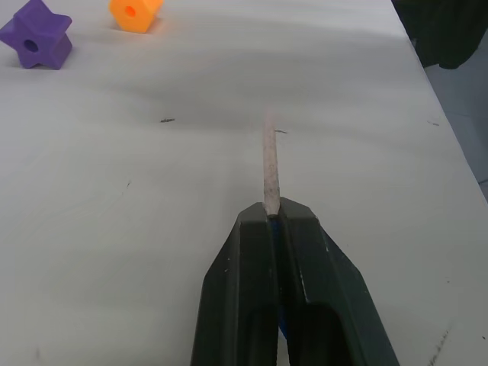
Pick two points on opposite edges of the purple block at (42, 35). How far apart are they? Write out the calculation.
True size ≈ 3.8 cm
Edge pixels: (19, 59), (63, 15)
Size in the image = sqrt((63 - 19)^2 + (59 - 15)^2) = 62 px
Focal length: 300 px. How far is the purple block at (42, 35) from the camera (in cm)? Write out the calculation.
Depth = focal length * true size / size in the image = 300 * 3.8 / 62 = 18.4 cm
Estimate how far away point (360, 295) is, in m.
0.062
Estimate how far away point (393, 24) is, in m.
0.279
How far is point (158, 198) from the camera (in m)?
0.130
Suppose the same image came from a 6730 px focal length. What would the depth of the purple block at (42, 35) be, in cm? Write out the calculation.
Depth = focal length * true size / size in the image = 6730 * 3.8 / 62 = 412.5 cm
